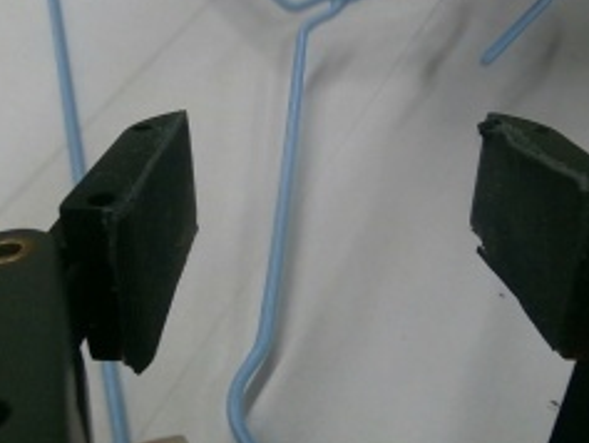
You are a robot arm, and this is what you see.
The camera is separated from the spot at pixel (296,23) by 9.8 in.
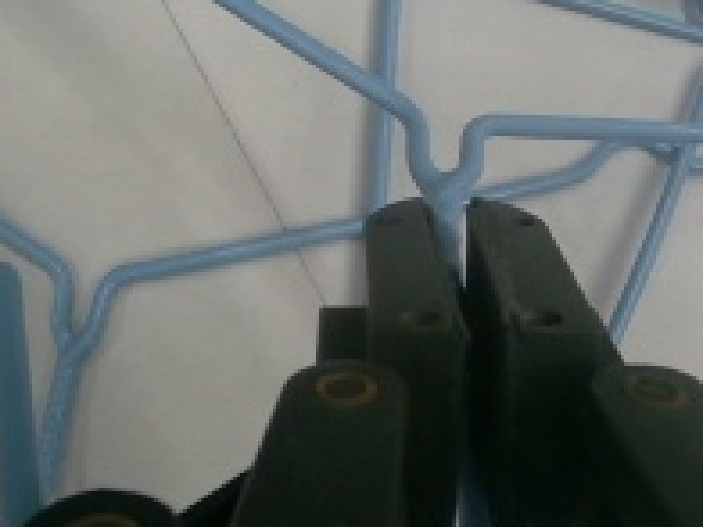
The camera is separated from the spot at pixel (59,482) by 7.6 in.
